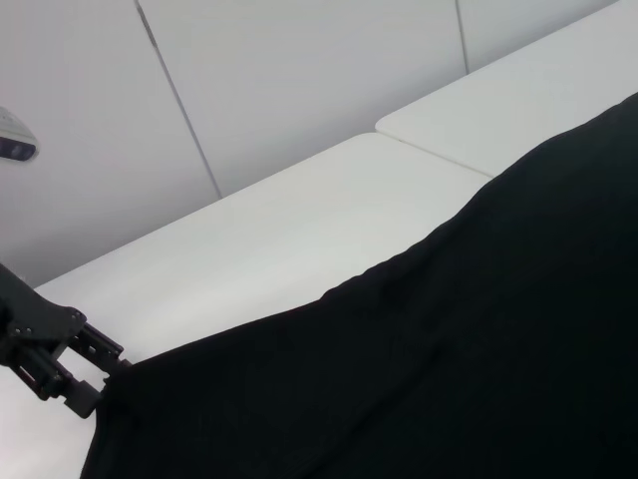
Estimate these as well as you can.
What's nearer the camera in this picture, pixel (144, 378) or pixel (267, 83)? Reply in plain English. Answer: Pixel (144, 378), by the look of it.
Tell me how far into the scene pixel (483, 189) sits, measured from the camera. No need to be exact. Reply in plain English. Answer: 58 cm, roughly.
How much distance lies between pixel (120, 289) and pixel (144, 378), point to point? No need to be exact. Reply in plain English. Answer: Straight line: 17 cm.
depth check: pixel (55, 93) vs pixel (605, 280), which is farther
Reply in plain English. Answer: Pixel (55, 93) is further.
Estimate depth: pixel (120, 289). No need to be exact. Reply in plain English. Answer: The camera is 63 cm from pixel (120, 289).
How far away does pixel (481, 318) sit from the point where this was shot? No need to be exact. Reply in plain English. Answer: Its depth is about 43 cm.
